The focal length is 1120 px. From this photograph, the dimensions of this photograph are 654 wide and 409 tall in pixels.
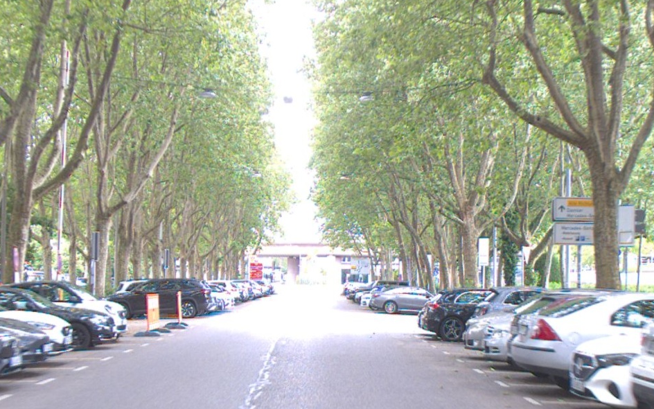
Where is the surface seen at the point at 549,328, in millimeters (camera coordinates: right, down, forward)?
(3097, 1638, 15433)

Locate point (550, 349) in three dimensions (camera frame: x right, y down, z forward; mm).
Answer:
(3089, 1900, 15351)

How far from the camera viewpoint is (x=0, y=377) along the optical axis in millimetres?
15079

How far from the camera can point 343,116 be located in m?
65.0

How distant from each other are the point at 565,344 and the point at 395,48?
19.2 meters

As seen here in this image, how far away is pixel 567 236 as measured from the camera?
3586 centimetres

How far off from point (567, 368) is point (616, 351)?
7.87 feet

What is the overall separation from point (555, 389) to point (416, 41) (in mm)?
18538

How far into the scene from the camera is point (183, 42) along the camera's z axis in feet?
134

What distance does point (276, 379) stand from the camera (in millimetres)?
17513

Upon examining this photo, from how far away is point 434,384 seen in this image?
17.1 meters

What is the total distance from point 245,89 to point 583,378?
40328 mm

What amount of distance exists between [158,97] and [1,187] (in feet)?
55.1

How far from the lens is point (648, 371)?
438 inches

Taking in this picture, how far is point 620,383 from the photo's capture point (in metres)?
12.8

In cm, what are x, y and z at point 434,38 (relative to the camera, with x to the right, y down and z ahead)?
(286, -420, 3007)

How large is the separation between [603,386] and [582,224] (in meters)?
23.4

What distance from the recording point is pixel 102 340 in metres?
25.2
